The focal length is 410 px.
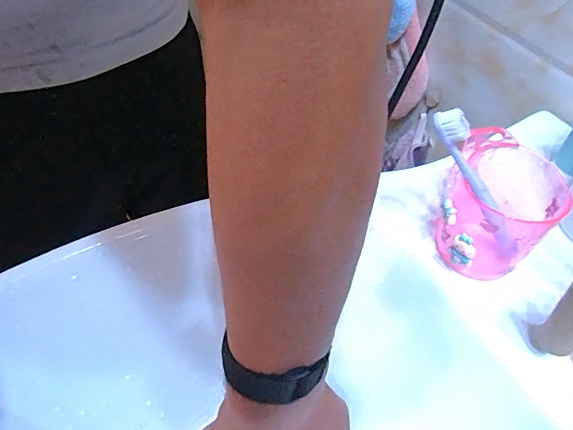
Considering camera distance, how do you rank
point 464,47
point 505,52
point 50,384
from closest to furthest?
point 50,384 → point 505,52 → point 464,47

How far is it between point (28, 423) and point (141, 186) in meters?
0.259

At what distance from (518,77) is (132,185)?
1.555ft

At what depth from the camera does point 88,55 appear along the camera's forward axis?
0.398 m

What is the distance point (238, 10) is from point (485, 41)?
435 mm

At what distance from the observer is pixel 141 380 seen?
1.286 feet

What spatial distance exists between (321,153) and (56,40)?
1.144ft

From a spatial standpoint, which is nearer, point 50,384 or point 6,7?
point 6,7

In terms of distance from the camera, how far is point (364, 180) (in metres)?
0.170

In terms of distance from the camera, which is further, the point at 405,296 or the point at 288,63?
the point at 405,296

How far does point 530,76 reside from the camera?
42.9cm

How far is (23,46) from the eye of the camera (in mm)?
365

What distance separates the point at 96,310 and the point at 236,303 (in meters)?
0.218

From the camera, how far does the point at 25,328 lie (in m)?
0.360

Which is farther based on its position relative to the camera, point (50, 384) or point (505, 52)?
point (505, 52)

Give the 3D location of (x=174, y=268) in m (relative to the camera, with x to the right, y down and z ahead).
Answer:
(-0.104, 0.049, 0.388)

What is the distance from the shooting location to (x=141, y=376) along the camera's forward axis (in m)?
0.391

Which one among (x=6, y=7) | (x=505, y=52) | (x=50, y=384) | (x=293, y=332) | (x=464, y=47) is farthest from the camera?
(x=464, y=47)

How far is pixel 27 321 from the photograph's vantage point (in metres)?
0.359

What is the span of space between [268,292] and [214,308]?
22.3 cm

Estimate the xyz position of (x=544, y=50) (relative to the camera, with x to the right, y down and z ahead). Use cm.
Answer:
(26.9, -17.2, 40.3)

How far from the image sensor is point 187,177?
1.682 ft

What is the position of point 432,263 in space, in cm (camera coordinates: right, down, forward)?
(12.2, 4.0, 33.7)
